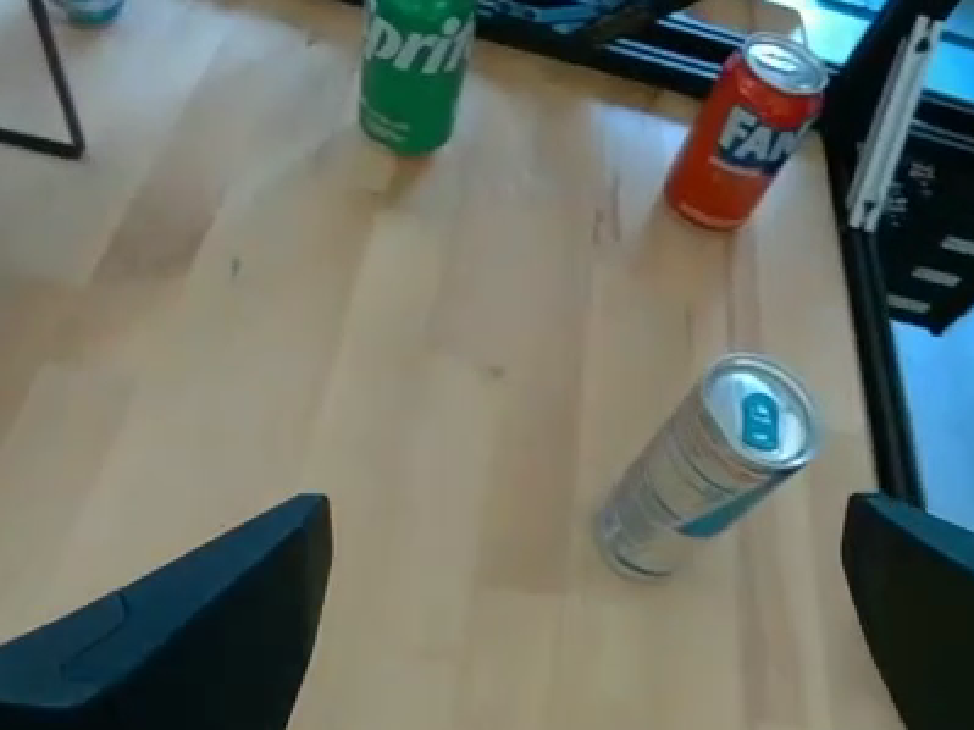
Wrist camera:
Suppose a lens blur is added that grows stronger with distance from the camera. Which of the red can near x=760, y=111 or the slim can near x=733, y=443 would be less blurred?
The slim can
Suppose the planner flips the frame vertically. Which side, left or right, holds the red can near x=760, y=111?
Right
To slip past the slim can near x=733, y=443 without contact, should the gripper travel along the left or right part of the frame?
Left
